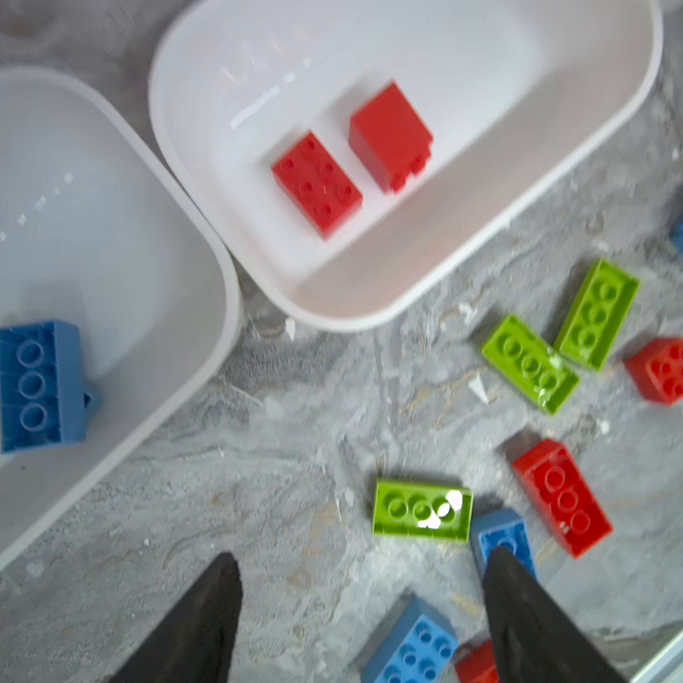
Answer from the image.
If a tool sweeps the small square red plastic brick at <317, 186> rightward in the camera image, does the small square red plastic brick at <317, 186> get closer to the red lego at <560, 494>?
yes
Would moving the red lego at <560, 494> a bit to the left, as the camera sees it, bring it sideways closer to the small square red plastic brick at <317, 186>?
yes
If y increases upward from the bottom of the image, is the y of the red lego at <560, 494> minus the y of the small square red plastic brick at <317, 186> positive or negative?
negative
